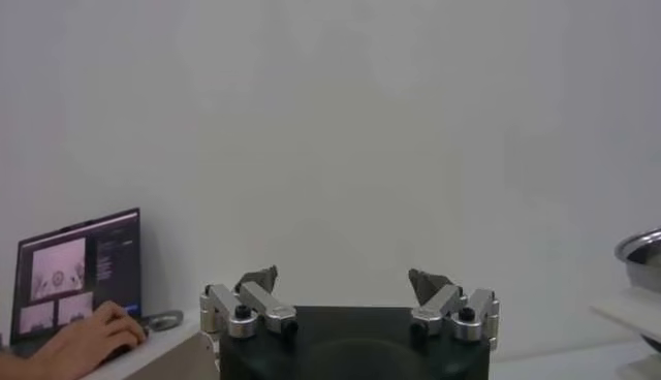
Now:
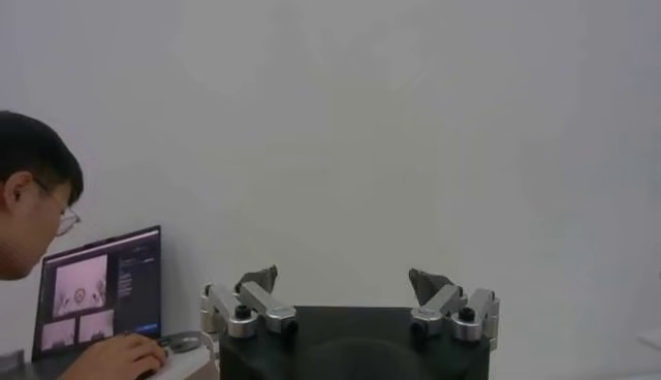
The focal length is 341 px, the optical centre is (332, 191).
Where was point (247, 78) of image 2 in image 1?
[225, 59]
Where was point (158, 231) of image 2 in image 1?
[137, 214]
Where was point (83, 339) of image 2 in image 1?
[62, 321]
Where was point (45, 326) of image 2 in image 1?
[23, 310]
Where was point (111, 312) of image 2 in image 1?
[90, 294]
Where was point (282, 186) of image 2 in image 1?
[261, 168]
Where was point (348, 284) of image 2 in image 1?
[327, 264]
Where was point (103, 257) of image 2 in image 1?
[81, 240]
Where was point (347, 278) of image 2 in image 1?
[326, 258]
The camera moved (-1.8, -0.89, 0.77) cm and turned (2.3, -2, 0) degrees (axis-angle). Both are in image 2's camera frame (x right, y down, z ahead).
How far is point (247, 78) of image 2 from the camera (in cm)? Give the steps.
Same point in image 1: (225, 59)
Lens distortion: small
With the camera's turn undone = (225, 59) rotated by (-2.3, 2, 0) degrees = (239, 76)
Shift in x = 239 - 247 = -8 px, too small to triangulate
Depth by eye ≈ 74.6 cm
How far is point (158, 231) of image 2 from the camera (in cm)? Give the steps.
Same point in image 1: (137, 214)
Lens distortion: small
With the camera's turn undone = (137, 214) rotated by (-2.3, 2, 0) degrees = (152, 227)
Shift in x = 152 - 158 = -6 px, too small to triangulate
Depth by eye ≈ 75.4 cm
